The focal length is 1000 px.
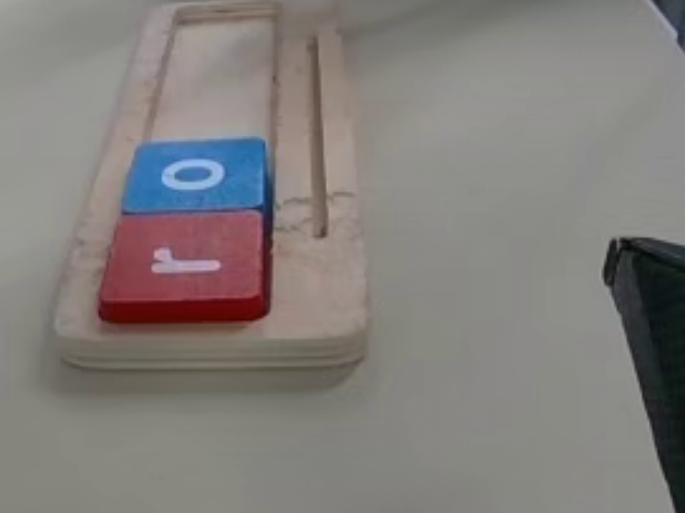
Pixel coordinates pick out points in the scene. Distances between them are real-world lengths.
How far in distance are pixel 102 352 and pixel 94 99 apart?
111 mm

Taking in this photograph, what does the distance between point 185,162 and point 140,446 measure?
74 millimetres

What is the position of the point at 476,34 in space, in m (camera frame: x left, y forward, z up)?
(-0.038, 0.291, 0.064)

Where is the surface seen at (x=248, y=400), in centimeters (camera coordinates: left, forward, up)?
(1.7, 17.5, -2.5)

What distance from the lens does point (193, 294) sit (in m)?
0.181

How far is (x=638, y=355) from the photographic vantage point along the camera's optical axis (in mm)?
104

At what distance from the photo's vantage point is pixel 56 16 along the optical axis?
316 mm

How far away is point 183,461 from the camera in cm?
16.4

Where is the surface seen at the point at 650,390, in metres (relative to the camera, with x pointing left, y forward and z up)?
(-0.029, 0.102, -0.013)

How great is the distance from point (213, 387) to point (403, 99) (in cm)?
11.3

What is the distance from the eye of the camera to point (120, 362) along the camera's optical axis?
0.180 m

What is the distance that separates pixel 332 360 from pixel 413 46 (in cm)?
13.4

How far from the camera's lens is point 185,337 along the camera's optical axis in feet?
0.586

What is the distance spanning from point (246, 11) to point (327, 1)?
0.081 ft

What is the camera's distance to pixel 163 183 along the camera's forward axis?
0.212 metres

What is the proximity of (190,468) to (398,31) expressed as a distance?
0.170 m

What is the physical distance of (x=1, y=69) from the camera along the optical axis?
0.938ft

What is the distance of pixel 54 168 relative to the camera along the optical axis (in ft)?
0.782
